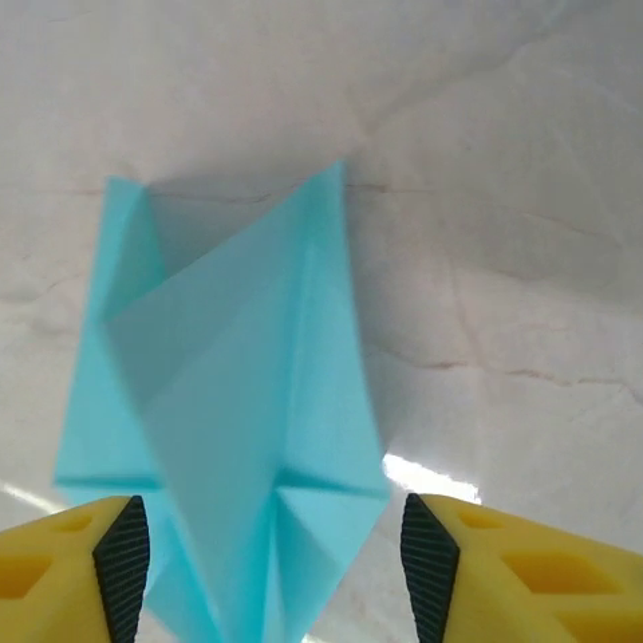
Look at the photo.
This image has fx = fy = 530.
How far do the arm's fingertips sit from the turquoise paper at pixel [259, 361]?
66 mm
